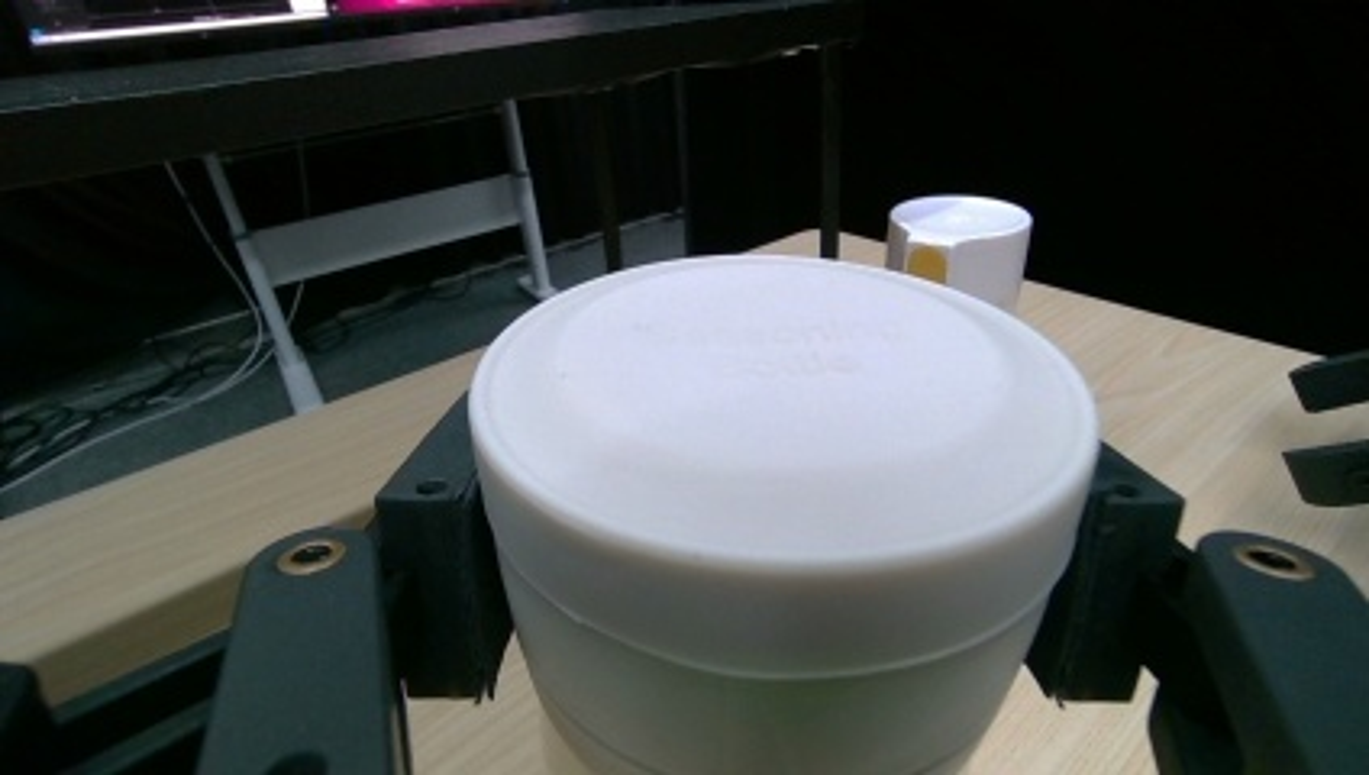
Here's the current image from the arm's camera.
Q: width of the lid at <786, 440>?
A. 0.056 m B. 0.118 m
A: A. 0.056 m
